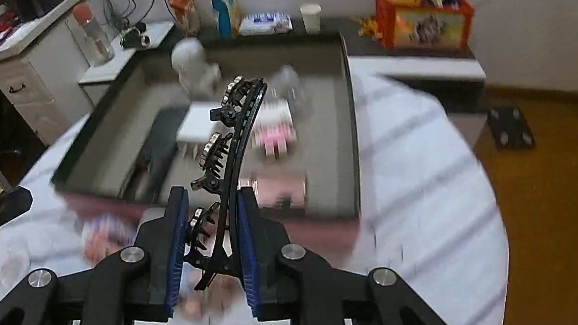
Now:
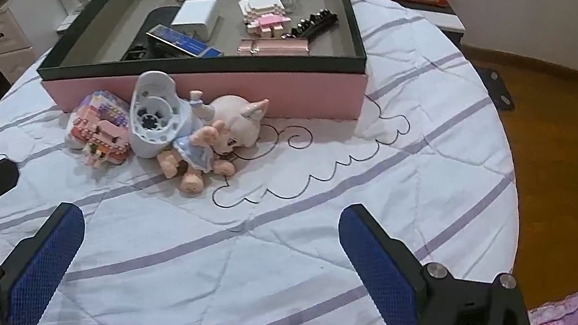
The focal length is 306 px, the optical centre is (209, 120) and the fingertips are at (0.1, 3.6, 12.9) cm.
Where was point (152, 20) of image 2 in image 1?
[160, 123]
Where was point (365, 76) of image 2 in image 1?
[360, 218]
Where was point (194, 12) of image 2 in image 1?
[198, 124]
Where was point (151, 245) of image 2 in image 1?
out of view
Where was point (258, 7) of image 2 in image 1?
[265, 122]
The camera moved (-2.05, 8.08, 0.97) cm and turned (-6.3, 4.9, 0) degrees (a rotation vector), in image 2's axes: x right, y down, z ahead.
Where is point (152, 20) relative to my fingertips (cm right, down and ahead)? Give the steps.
In image 1: (160, 123)
Lens distortion: too large to triangulate
Depth by eye ≈ 34.0 cm
Right of the camera ≈ -6.7 cm
Down from the camera ≈ -11.7 cm
Offset = (right, down, depth) - fingertips = (-6.7, -11.7, 34.0) - (0.1, 3.6, 12.9) = (-6.8, -15.3, 21.1) cm
Is that point where the fingertips would close? no
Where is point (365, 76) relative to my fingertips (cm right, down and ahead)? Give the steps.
In image 1: (360, 218)
Lens distortion: too large to triangulate
Depth by eye ≈ 18.6 cm
Right of the camera ≈ 10.5 cm
Down from the camera ≈ -3.0 cm
Offset = (right, down, depth) - fingertips = (10.5, -3.0, 18.6) - (0.1, 3.6, 12.9) = (10.4, -6.6, 5.7) cm
Is that point where the fingertips would close? no
